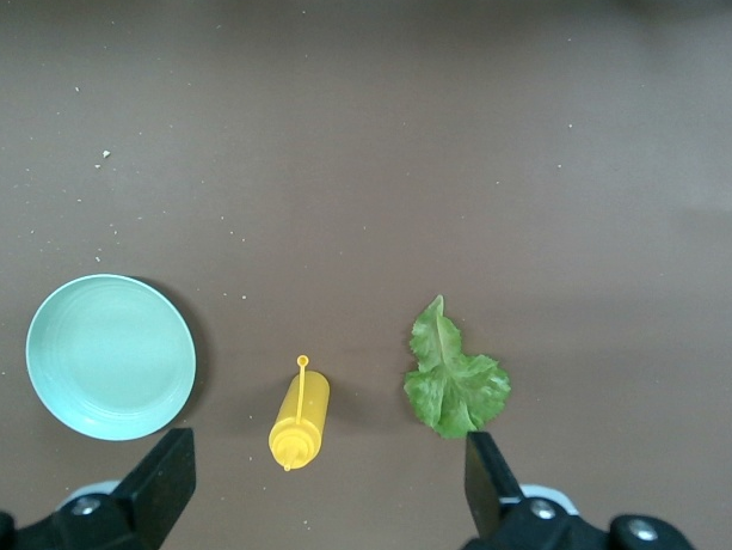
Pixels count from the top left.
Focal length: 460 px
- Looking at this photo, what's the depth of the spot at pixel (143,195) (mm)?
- 534 millimetres
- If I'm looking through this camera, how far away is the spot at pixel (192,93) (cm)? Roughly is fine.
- 52 centimetres
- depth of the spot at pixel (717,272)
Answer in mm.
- 540 millimetres
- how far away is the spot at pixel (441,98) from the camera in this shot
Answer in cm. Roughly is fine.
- 52 centimetres
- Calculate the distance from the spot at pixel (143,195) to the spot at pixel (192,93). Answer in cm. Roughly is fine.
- 13 centimetres
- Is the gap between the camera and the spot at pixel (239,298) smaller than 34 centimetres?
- No
